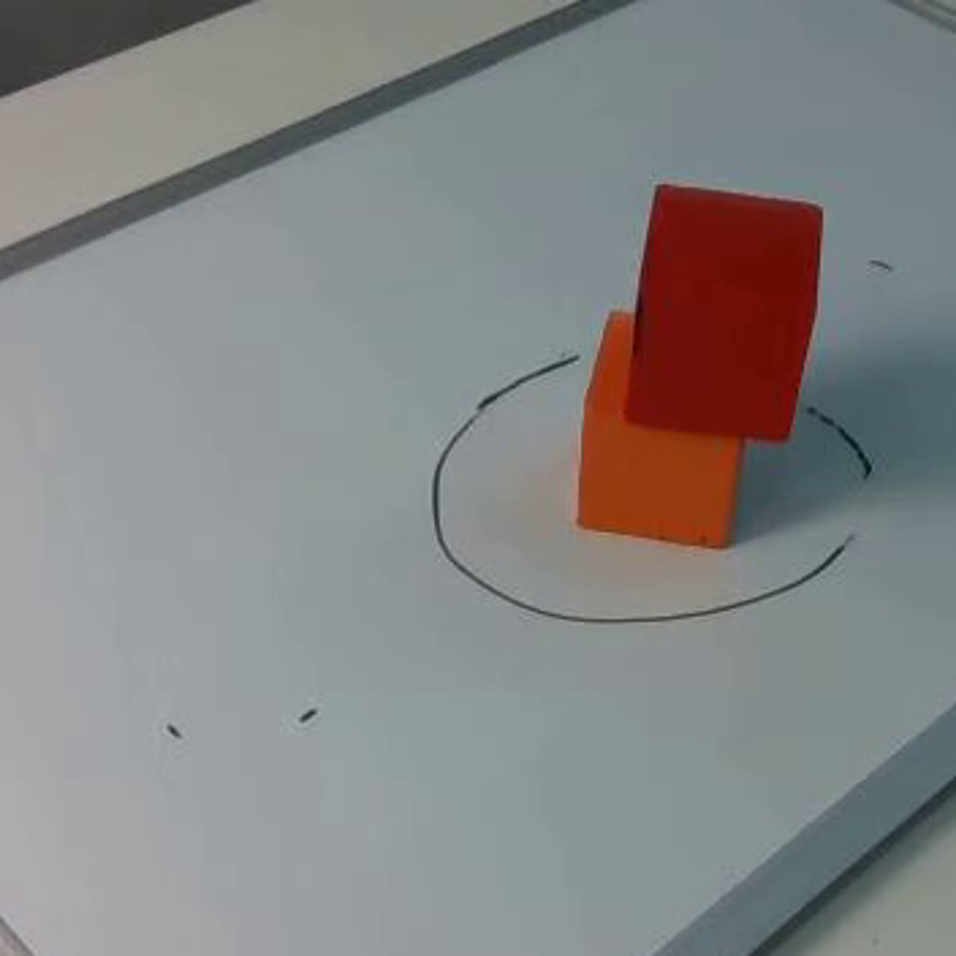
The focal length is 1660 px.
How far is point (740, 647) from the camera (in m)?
0.510
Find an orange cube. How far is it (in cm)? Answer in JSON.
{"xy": [653, 484], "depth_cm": 52.1}
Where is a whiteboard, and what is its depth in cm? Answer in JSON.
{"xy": [85, 541], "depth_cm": 53.1}
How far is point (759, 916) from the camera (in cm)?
45.2
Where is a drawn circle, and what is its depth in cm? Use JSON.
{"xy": [509, 533], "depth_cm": 53.6}
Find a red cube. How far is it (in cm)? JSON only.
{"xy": [731, 262], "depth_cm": 47.1}
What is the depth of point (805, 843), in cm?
46.7
